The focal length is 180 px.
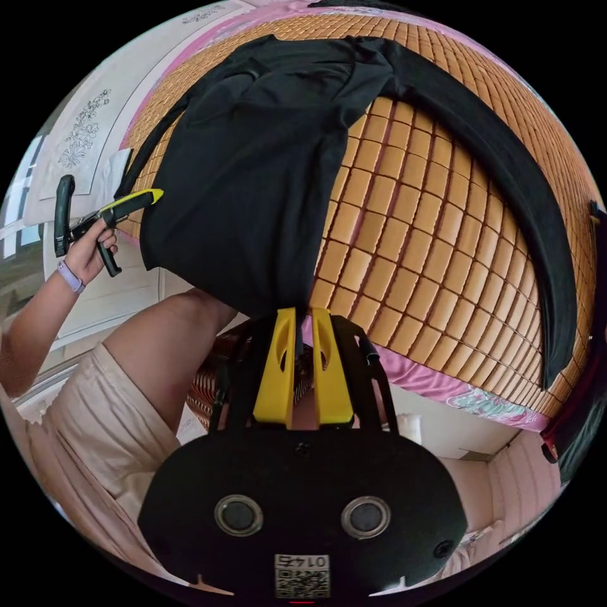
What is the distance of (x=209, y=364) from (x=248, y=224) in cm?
31.5

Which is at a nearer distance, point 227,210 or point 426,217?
point 426,217

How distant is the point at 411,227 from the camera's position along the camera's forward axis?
0.132 m

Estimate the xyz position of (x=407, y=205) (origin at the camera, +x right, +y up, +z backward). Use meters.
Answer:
(0.095, 0.093, -0.128)

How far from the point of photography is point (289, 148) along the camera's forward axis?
13.7 cm

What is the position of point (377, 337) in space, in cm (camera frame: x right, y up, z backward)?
(7.4, -2.9, -16.4)

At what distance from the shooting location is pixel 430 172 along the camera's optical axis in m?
0.110

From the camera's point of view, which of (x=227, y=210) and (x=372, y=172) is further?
(x=227, y=210)

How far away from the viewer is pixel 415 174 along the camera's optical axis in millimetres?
116

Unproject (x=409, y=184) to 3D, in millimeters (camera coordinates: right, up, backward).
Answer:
(99, 114, -121)

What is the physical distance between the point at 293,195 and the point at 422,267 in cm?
13.8

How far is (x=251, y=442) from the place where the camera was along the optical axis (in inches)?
1.76

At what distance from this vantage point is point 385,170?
0.125 m

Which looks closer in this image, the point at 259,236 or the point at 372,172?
the point at 372,172

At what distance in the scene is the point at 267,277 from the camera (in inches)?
7.32

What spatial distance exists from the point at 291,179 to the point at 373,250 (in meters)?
0.106

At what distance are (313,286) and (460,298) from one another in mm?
146

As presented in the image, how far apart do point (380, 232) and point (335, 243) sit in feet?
0.143

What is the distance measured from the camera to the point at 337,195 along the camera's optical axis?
147 mm

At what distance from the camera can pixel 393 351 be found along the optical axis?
0.163 meters

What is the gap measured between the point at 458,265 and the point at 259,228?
201mm
